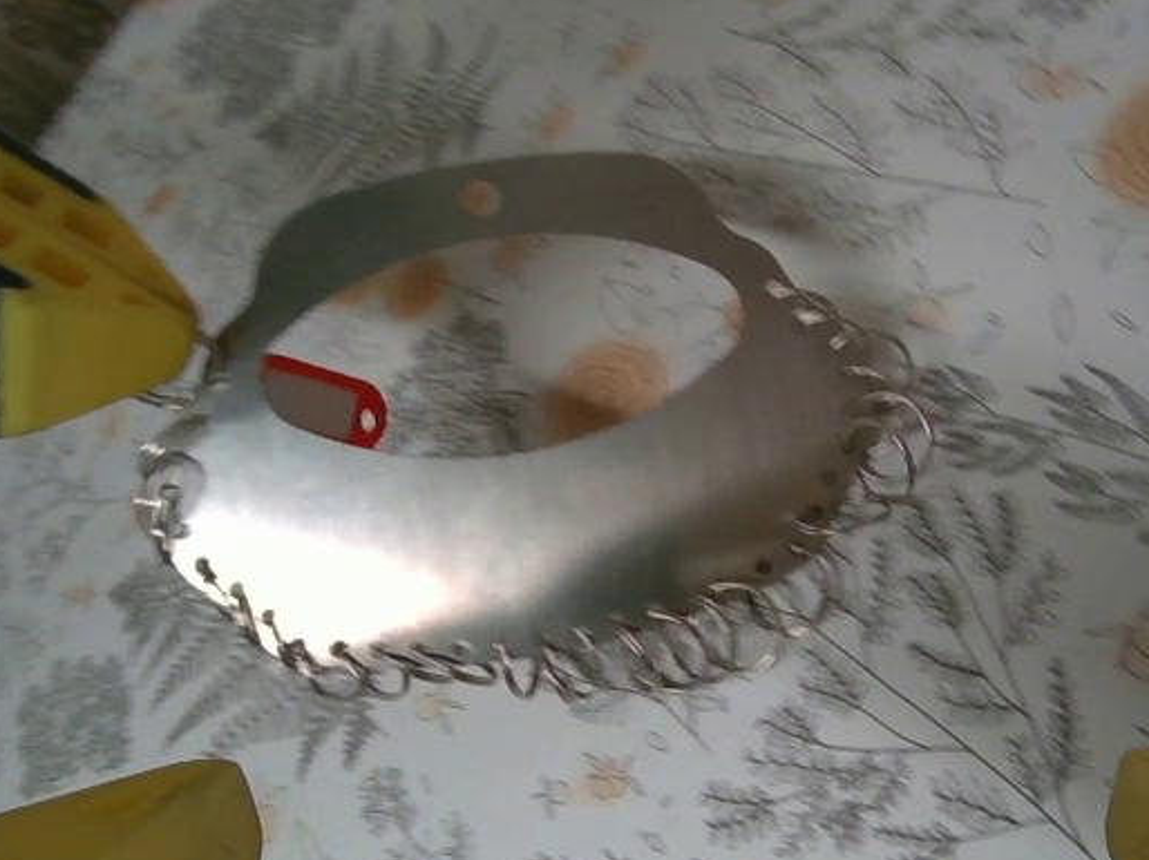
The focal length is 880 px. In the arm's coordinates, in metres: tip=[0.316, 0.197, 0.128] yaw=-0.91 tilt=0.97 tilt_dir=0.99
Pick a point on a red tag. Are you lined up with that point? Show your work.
Red tag: pixel (325, 403)
Where the gripper would land if lowered vertically: (906, 841)
Error right in the image ~ -0.117 m
Error up in the image ~ 0.102 m
Image right, in the arm's axes = (cos(yaw), sin(yaw)) = (cos(-0.91), sin(-0.91)) = (0.614, -0.790)
Image up, in the arm's axes = (-sin(yaw), cos(yaw)) = (0.790, 0.614)
Move = error right * image right + error up * image up = -0.117 * (0.614, -0.790) + 0.102 * (0.790, 0.614) = (0.009, 0.155) m
New position = tip + move = (0.316, 0.197) + (0.009, 0.155) = (0.325, 0.352) m
Distance to move = sqrt(0.009**2 + 0.155**2) = 0.155 m
Lined up (within 0.02 m)? 0.155 >= 0.02, so no
